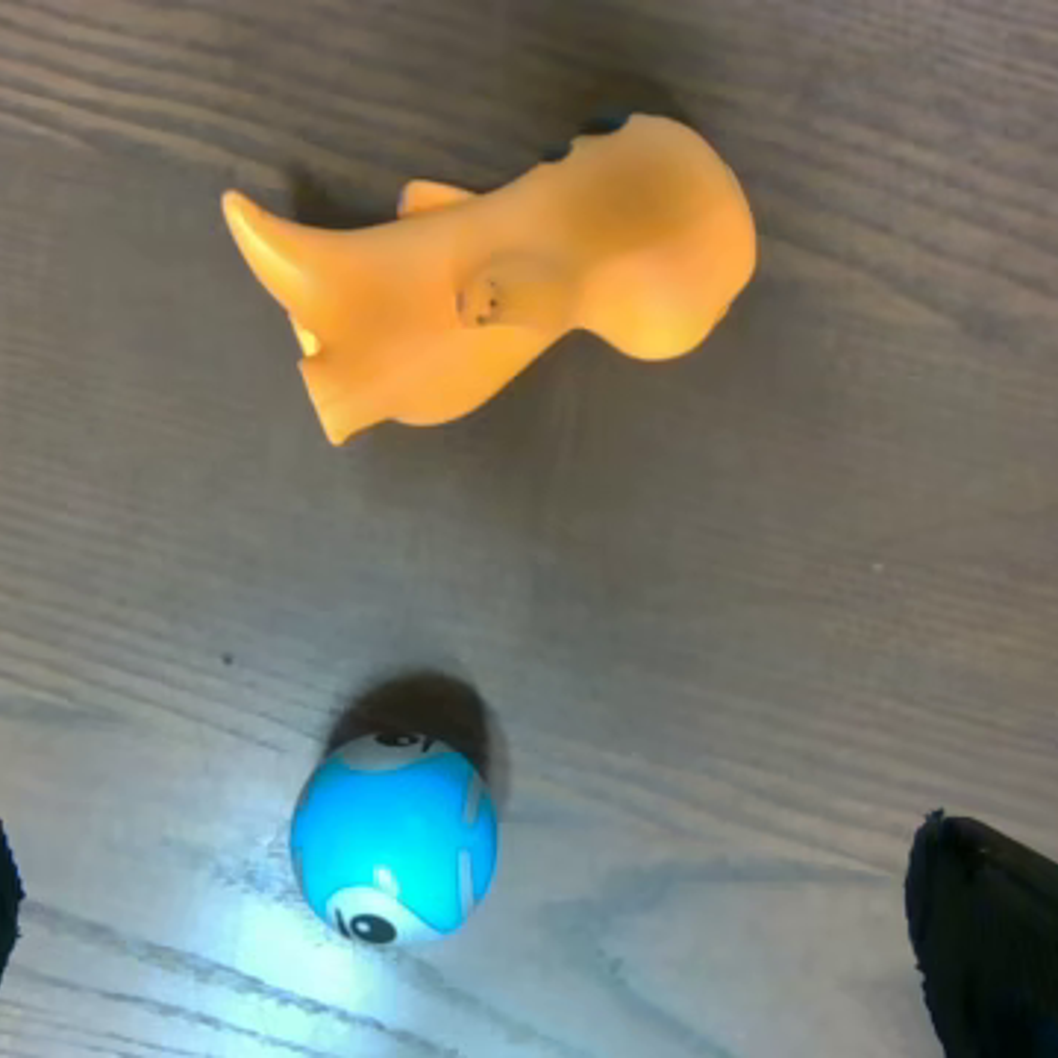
Q1. To push the yellow toy away from the blue ball, should I put my hand on the right or left side of the yellow toy, as seen from the camera?
A1. left

Q2. Suppose the gripper picks items starting from the bottom of the frame and working up. Which of the blue ball or the yellow toy does it pick second?
A2. the yellow toy

Q3. Which way, left or right in the image, would the yellow toy be shoved if the blue ball were pushed straight into it?
A3. right

